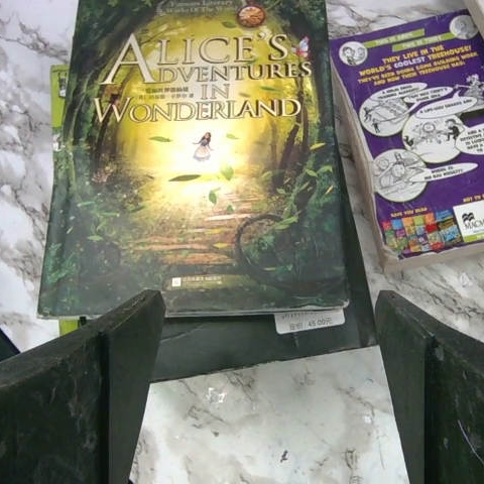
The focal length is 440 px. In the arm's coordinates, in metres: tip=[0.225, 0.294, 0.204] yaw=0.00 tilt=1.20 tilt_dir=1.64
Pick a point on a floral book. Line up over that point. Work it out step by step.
Floral book: at (196, 214)
Where the gripper would land: (300, 327)
Offset right in the image ≈ -0.049 m
Offset up in the image ≈ 0.056 m
Image right, in the arm's axes = (cos(yaw), sin(yaw)) = (cos(0.00), sin(0.00)) = (1.000, 0.000)
Image up, in the arm's axes = (-sin(yaw), cos(yaw)) = (0.000, 1.000)
Move = offset right × image right + offset up × image up = -0.049 × (1.000, 0.000) + 0.056 × (0.000, 1.000) = (-0.049, 0.056) m
New position = tip + move = (0.225, 0.294) + (-0.049, 0.056) = (0.176, 0.350) m
Length of the move = √((-0.049)² + 0.056²) = 0.074 m
Lined up to begin with (within 0.02 m)? 0.074 ≥ 0.02, so no
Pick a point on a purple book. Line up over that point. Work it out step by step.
Purple book: at (451, 165)
Where the gripper would land: (300, 327)
Offset right in the image ≈ 0.102 m
Offset up in the image ≈ 0.125 m
Image right, in the arm's axes = (cos(yaw), sin(yaw)) = (cos(0.00), sin(0.00)) = (1.000, 0.000)
Image up, in the arm's axes = (-sin(yaw), cos(yaw)) = (0.000, 1.000)
Move = offset right × image right + offset up × image up = 0.102 × (1.000, 0.000) + 0.125 × (0.000, 1.000) = (0.102, 0.125) m
New position = tip + move = (0.225, 0.294) + (0.102, 0.125) = (0.327, 0.419) m
Length of the move = √(0.102² + 0.125²) = 0.161 m
Lined up to begin with (within 0.02 m)? 0.161 ≥ 0.02, so no
